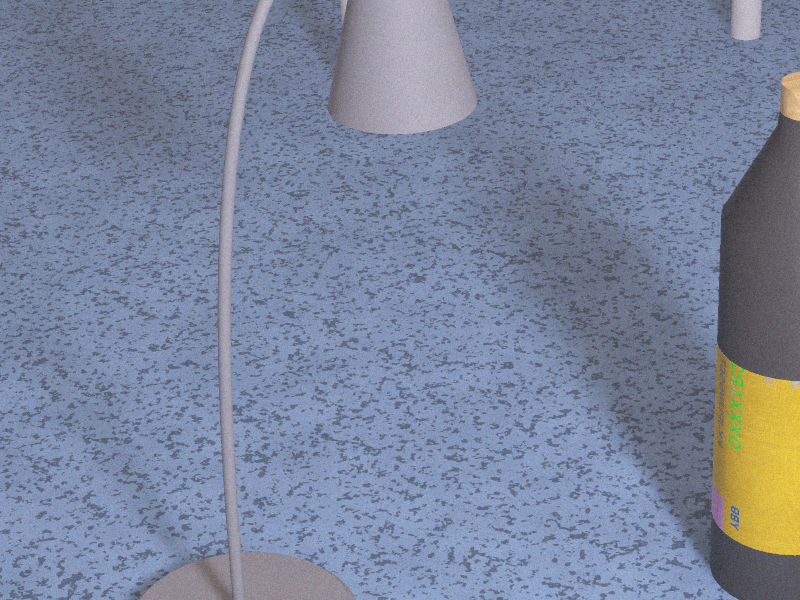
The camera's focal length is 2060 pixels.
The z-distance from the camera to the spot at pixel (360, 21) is 109.6 centimeters.
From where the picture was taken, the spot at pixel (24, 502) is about 132.4 centimeters away.
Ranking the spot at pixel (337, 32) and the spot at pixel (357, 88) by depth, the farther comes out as the spot at pixel (337, 32).
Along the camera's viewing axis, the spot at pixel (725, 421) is 115.8 centimeters out.
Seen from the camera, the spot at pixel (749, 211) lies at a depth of 109.4 centimeters.
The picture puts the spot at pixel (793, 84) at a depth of 107.6 centimeters.
